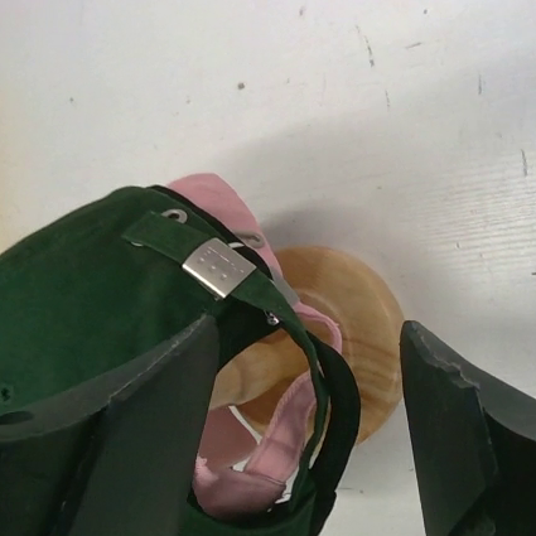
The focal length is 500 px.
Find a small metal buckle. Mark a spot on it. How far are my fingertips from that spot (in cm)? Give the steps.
Where the fingertips would meet: pixel (307, 332), depth ≈ 14.9 cm
Small metal buckle: pixel (215, 264), depth ≈ 17.9 cm
Forward = object depth - fingertip depth = 17.9 - 14.9 = 3.0 cm
Right of the fingertips ≈ -3.5 cm
Down from the fingertips ≈ -2.1 cm
Total distance = √(forward² + right² + down²) = √(3.0² + (-3.5)² + (-2.1)²) = 5.1 cm
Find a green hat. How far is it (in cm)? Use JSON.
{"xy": [105, 288], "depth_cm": 17.4}
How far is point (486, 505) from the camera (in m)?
0.07
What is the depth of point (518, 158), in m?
0.31
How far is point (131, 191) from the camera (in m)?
0.21
